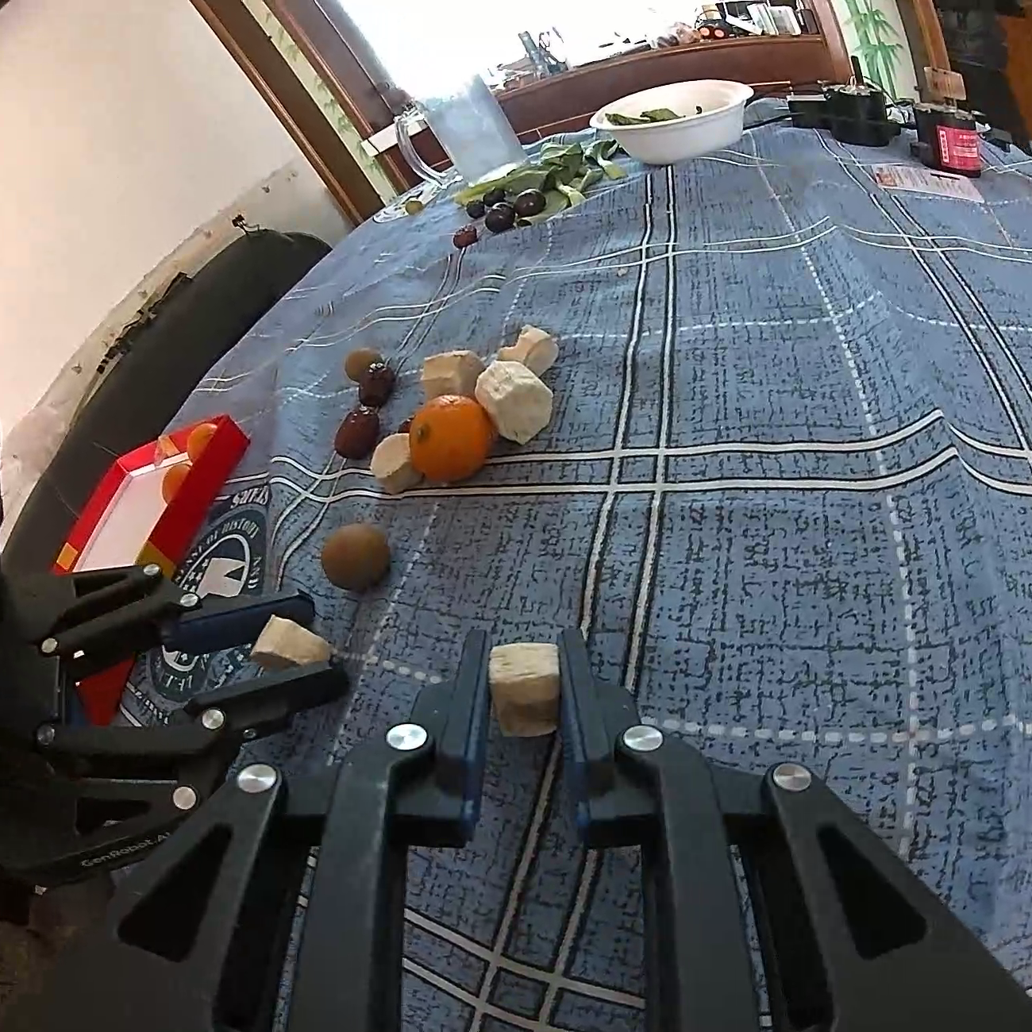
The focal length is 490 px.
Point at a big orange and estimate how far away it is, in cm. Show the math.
Position in the image: (452, 431)
Edge pixels: (449, 395), (455, 480)
Span in the image = √((455 - 449)² + (480 - 395)²) = 85 px
True span ≈ 3.1 cm
Depth = focal length · true span / span in the image = 490 · 3.1 / 85 = 17.9 cm
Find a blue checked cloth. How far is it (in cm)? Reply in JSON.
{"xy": [835, 496], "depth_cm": 11.7}
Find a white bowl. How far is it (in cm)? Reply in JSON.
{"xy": [694, 134], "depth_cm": 27.2}
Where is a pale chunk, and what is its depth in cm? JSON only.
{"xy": [526, 668], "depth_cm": 10.6}
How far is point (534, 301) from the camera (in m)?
0.245
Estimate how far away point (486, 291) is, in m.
0.278
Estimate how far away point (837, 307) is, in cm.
15.5
